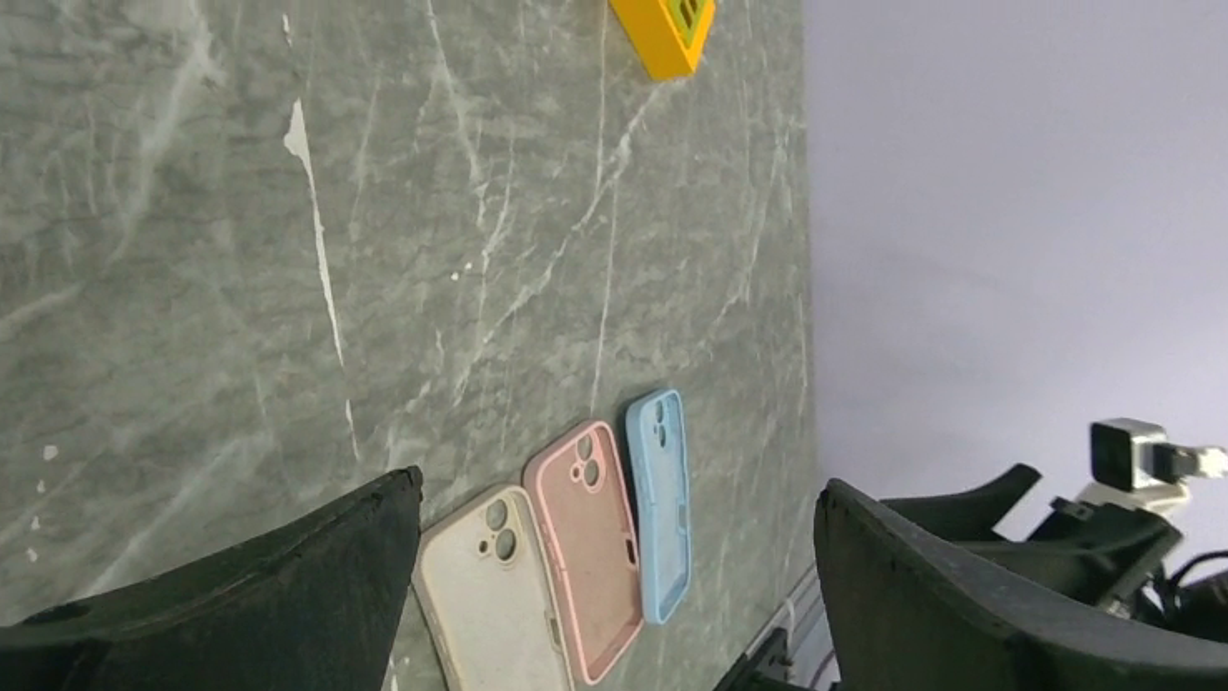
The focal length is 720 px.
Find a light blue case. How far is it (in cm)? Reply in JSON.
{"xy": [654, 423], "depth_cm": 49.4}
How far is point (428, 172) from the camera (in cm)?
32.2
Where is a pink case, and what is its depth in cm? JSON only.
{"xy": [576, 487], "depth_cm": 42.4}
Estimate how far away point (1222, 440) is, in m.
0.663
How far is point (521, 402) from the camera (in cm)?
38.3
